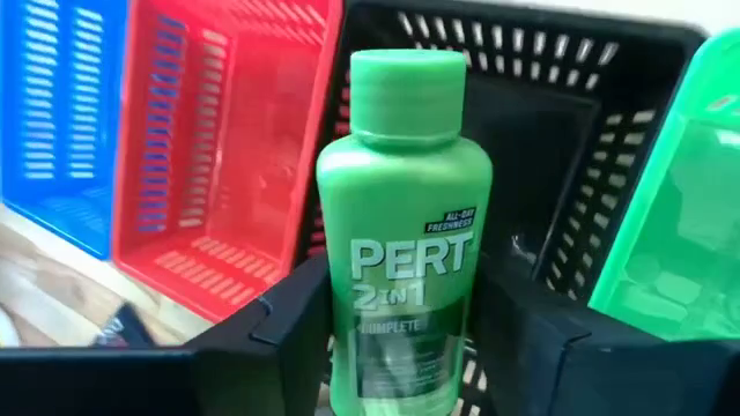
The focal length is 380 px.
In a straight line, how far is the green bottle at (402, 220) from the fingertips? About 3.8 centimetres.
